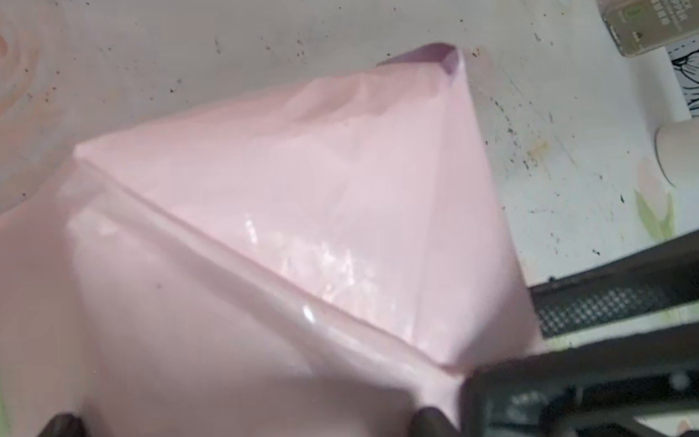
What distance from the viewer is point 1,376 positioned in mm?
166

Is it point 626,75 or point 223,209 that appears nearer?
point 223,209

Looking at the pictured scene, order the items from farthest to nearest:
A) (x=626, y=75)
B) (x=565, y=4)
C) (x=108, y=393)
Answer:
(x=626, y=75) → (x=565, y=4) → (x=108, y=393)

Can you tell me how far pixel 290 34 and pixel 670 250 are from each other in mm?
184

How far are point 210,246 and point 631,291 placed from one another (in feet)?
0.300

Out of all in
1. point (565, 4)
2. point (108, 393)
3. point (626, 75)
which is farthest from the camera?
point (626, 75)

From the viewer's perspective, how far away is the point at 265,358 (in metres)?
0.095

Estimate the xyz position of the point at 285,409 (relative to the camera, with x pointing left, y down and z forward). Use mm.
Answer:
(11, 28, 96)

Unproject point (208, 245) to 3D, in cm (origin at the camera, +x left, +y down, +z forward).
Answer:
(2.3, 0.4, 9.1)

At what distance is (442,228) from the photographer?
0.122 meters

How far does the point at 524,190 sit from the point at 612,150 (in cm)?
12.2

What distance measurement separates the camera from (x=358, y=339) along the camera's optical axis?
0.336ft

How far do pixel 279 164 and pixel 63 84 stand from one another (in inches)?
5.32

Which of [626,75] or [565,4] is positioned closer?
[565,4]

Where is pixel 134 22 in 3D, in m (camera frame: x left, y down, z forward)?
(0.088, -0.075, 0.213)

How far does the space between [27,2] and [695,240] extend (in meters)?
0.211

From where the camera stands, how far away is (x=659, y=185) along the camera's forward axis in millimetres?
493

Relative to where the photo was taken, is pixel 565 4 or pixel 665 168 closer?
pixel 565 4

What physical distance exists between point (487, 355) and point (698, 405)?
0.033m

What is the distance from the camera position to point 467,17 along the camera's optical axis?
0.366 meters

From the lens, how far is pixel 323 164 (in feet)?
0.348

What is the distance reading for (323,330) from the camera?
9.9cm

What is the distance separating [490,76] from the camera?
370 mm
